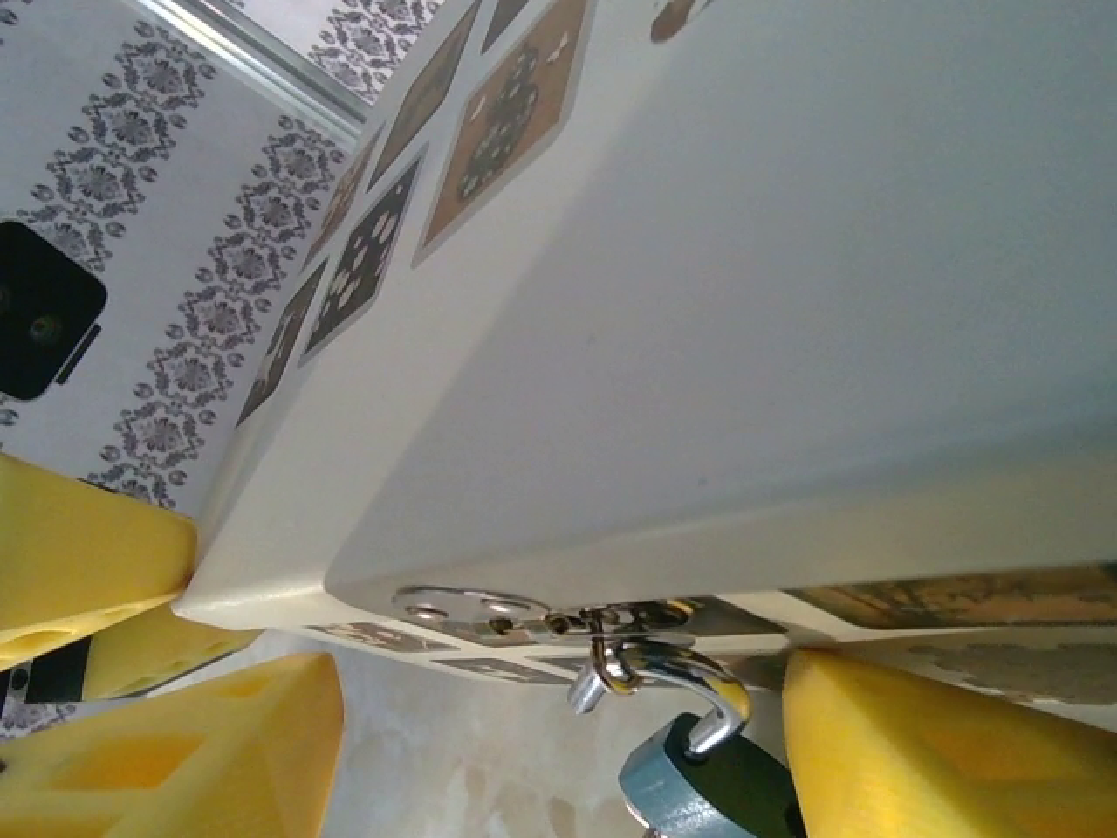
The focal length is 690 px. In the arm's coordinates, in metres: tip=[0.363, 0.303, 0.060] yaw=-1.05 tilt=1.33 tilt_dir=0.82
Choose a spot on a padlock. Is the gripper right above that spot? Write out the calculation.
Padlock: pixel (726, 793)
Where the gripper would land: (563, 685)
Gap right in the image ≈ -0.001 m
Gap up in the image ≈ -0.009 m
Image right, in the arm's axes = (cos(yaw), sin(yaw)) = (cos(-1.05), sin(-1.05)) = (0.498, -0.867)
Image up, in the arm's axes = (-sin(yaw), cos(yaw)) = (0.867, 0.498)
Move = gap right × image right + gap up × image up = -0.001 × (0.498, -0.867) + (-0.009) × (0.867, 0.498) = (-0.008, -0.004) m
Goal = tip + move = (0.363, 0.303) + (-0.008, -0.004) = (0.355, 0.299) m
Length of the move = √((-0.008)² + (-0.004)²) = 0.009 m
Lined up (within 0.02 m)? 0.009 < 0.02, so yes
